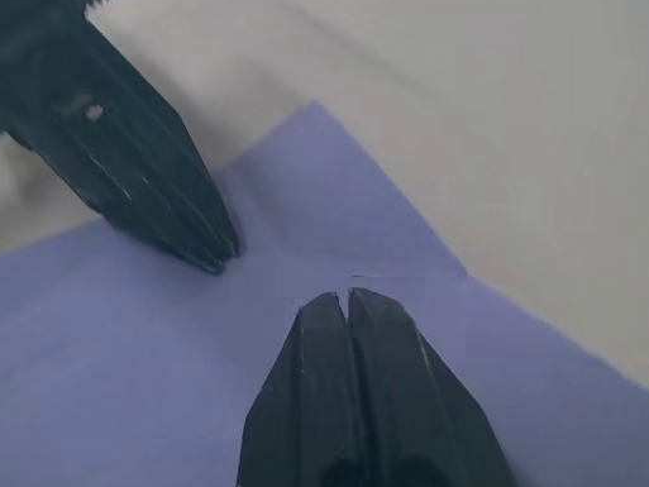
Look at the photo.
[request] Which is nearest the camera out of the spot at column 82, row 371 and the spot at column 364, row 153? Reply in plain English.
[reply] Should be the spot at column 82, row 371.
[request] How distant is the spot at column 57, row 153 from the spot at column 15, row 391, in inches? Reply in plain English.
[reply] Straight line: 2.3 in.
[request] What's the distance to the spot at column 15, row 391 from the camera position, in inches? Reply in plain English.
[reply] 4.3 in from the camera.
